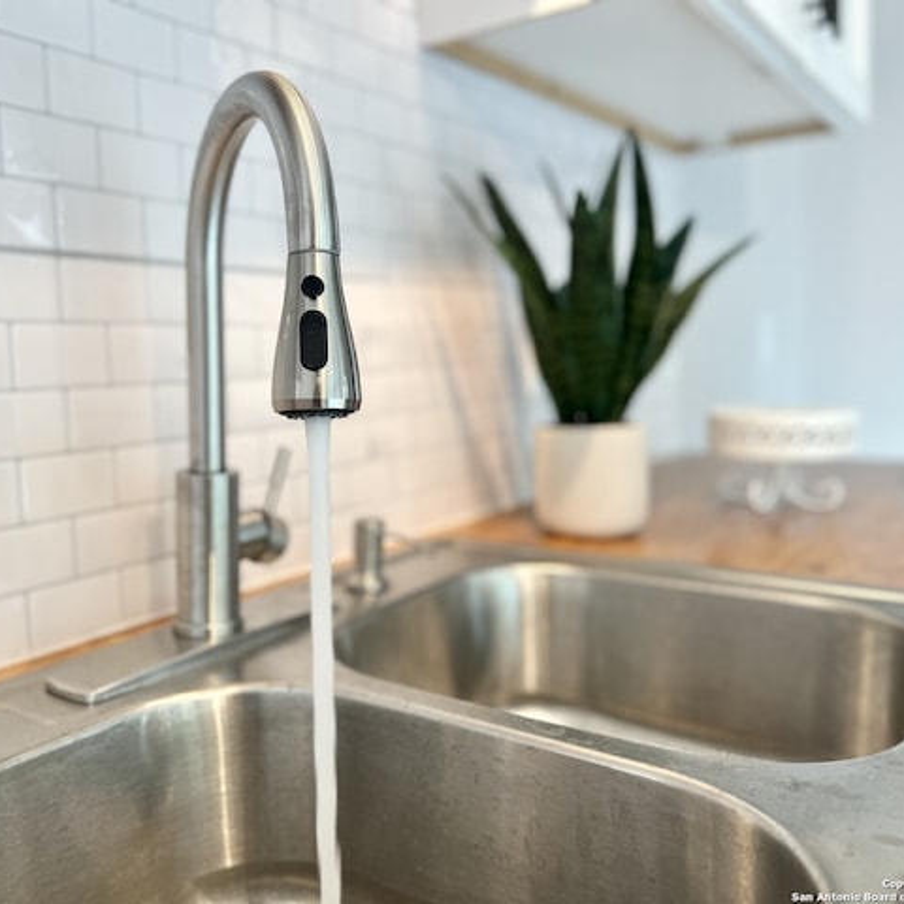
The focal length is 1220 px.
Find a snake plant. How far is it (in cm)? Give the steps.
Pixel: (594, 296)
Opposite edges: (616, 420), (620, 145)
Span in pixels = √((620 − 616)² + (420 − 145)²) = 275 px
Real span ≈ 30.8 cm
Depth = focal length × real span / span in pixels = 1220 × 30.8 / 275 = 136.6 cm
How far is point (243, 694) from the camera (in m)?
0.964
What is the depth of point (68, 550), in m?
1.041
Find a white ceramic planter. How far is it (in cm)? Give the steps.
Pixel: (592, 479)
Opposite edges: (533, 479), (648, 479)
Span in pixels = 648 − 533 = 115 px
Real span ≈ 12.9 cm
Depth = focal length × real span / span in pixels = 1220 × 12.9 / 115 = 136.9 cm
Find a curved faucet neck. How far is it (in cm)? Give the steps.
Pixel: (211, 215)
Opposite edges: (193, 468), (279, 76)
Span in pixels = √((279 − 193)² + (468 − 76)²) = 401 px
Real span ≈ 30.6 cm
Depth = focal length × real span / span in pixels = 1220 × 30.6 / 401 = 93.1 cm
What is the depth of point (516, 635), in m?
1.263
